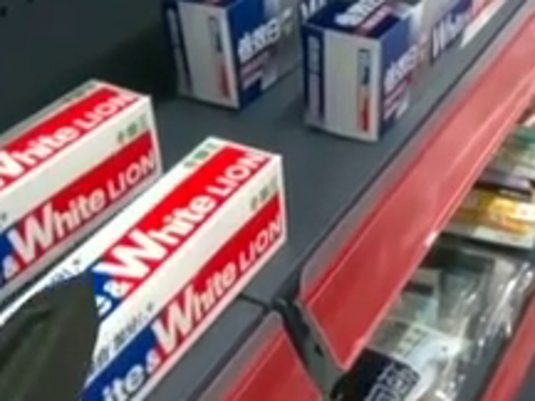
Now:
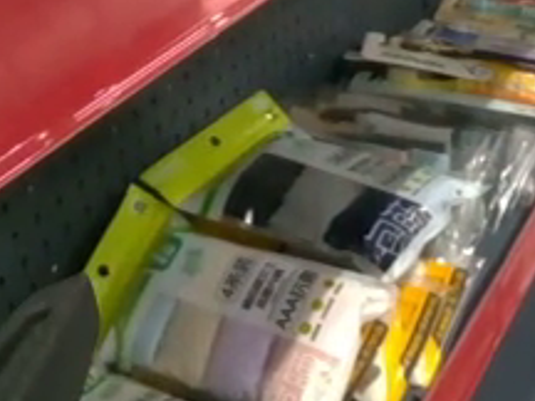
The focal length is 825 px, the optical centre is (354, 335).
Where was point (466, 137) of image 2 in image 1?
[452, 282]
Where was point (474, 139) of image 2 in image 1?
[458, 285]
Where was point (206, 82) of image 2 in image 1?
hidden
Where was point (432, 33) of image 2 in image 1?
hidden
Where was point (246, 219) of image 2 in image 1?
hidden
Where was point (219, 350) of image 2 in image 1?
out of view
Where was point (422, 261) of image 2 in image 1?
out of view
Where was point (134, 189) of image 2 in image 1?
hidden
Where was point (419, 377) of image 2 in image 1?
out of view
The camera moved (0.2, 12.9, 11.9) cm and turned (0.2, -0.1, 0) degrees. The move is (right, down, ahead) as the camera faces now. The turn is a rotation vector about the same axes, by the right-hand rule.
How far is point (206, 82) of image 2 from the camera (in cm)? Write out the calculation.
In image 1: hidden, so can't triangulate
Estimated depth ≈ 77.8 cm
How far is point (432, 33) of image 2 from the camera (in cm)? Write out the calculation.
In image 1: hidden, so can't triangulate
Estimated depth ≈ 109.8 cm
